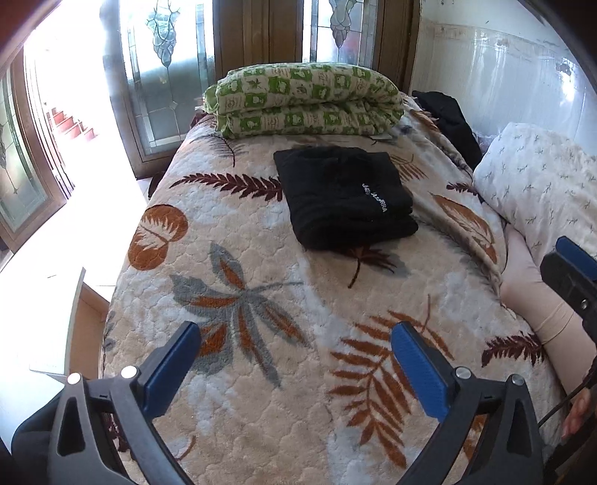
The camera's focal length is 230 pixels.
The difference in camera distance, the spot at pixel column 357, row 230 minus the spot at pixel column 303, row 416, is 3.9 inches.
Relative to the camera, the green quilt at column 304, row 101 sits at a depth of 16.0 inches.
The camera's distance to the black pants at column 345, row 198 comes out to 11.2 inches.
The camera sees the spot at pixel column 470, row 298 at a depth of 9.4 inches.
